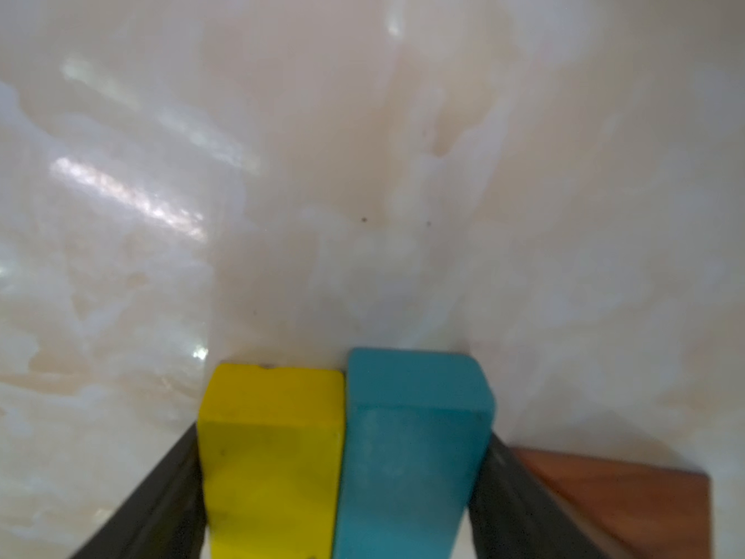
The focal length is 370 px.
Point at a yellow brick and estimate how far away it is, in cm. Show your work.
Location: (273, 414)
Endpoints: (202, 469), (338, 477)
Size in pixels = √((338 − 202)² + (477 − 469)²) = 136 px
True size ≈ 2.9 cm
Depth = focal length × true size ÷ size in pixels = 370 × 2.9 ÷ 136 = 7.9 cm
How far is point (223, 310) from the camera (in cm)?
8.3
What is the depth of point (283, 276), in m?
0.080
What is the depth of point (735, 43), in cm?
6.3
